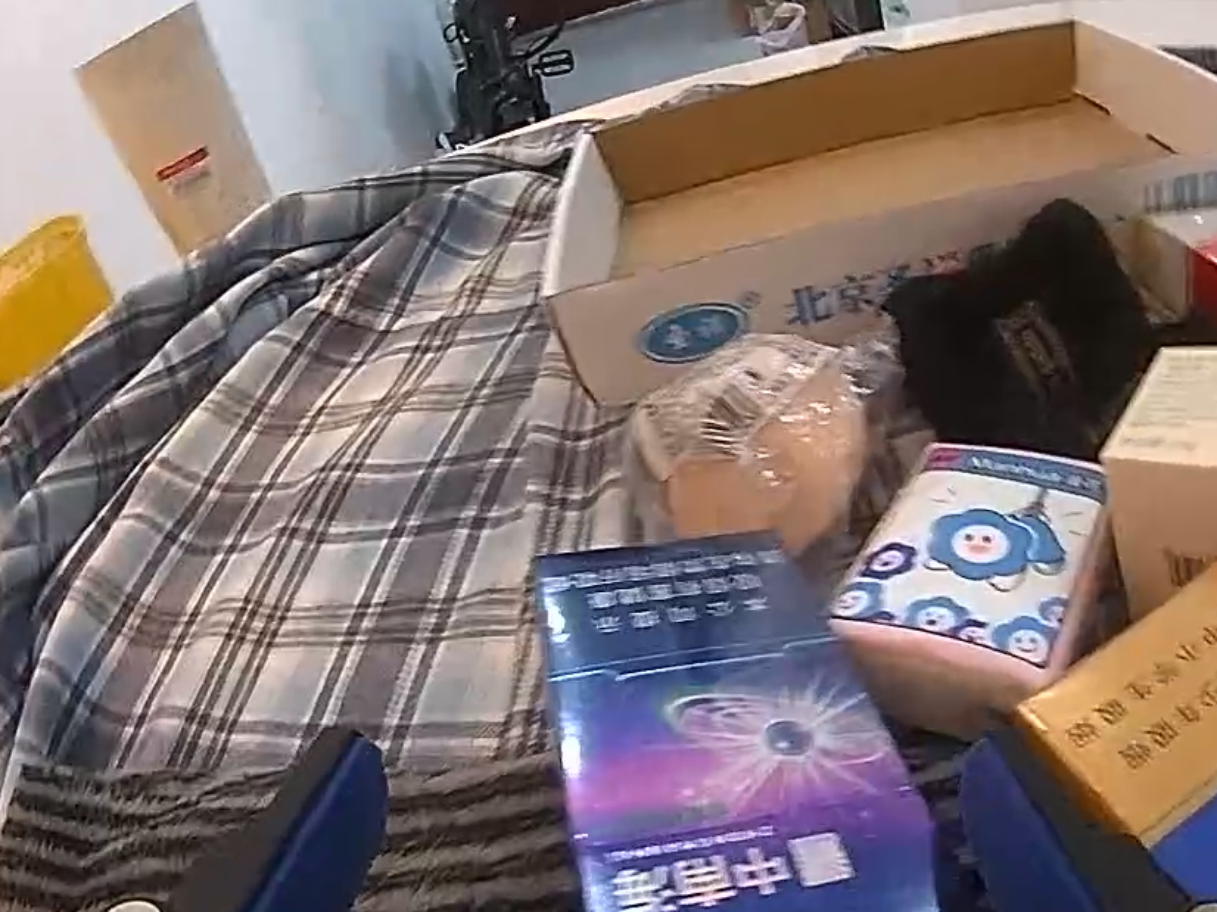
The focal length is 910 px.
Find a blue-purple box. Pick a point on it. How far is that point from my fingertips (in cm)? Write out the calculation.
Where the fingertips would meet: pixel (673, 733), depth ≈ 13.1 cm
Blue-purple box: pixel (735, 768), depth ≈ 12.5 cm
Ahead = object depth − fingertip depth = 12.5 − 13.1 = -0.6 cm
Right of the fingertips ≈ 0.9 cm
Down from the fingertips ≈ 0.4 cm
Total distance = √(ahead² + right² + down²) = √((-0.6)² + 0.9² + 0.4²) = 1.2 cm
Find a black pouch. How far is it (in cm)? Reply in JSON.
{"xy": [1030, 342], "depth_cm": 21.1}
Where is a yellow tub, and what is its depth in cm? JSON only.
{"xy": [37, 282], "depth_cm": 38.5}
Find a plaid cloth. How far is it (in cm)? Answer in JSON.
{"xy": [233, 461], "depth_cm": 33.0}
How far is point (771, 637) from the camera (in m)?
0.149
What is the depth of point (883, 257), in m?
0.236
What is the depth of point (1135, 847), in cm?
7.8
